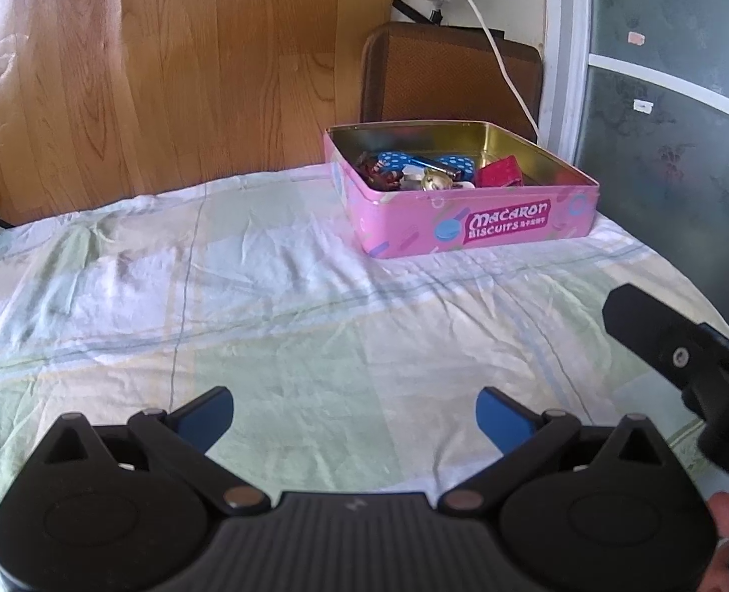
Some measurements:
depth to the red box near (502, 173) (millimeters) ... 462
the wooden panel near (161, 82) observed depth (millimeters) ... 429
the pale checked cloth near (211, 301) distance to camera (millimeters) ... 308
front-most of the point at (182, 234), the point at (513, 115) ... point at (182, 234)
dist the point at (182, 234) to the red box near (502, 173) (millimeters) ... 418
